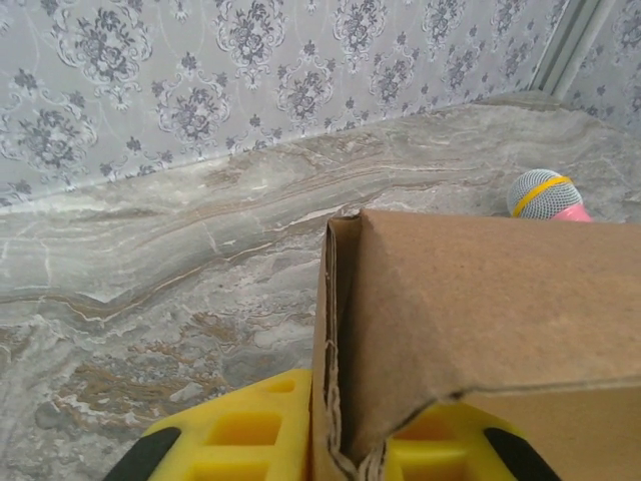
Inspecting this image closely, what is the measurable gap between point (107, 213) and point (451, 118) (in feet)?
1.27

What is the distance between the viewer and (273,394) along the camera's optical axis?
75 mm

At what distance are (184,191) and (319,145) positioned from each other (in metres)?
0.14

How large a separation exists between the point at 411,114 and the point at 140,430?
0.46 metres

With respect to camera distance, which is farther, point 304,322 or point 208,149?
point 208,149

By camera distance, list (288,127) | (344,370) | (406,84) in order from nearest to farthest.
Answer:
1. (344,370)
2. (288,127)
3. (406,84)

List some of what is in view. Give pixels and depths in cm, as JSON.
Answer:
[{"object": "paper box", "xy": [481, 291], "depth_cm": 6.3}, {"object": "pink stick", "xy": [546, 195], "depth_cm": 30.0}, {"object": "marbled table", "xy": [150, 301], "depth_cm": 24.8}]

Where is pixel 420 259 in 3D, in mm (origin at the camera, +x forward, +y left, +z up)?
(71, -17, -3)

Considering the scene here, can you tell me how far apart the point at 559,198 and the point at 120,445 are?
326mm

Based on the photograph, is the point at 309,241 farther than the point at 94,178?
No

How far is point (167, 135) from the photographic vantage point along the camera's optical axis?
13.98 inches

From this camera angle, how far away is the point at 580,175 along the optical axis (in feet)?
1.35

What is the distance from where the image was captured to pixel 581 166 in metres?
0.42

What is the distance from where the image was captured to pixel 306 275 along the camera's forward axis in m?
0.28

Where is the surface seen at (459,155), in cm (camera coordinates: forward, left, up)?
(41.5, -14.2, 9.0)

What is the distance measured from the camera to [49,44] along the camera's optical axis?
0.27 meters

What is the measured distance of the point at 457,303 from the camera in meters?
0.06

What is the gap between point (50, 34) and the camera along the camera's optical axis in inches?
10.46
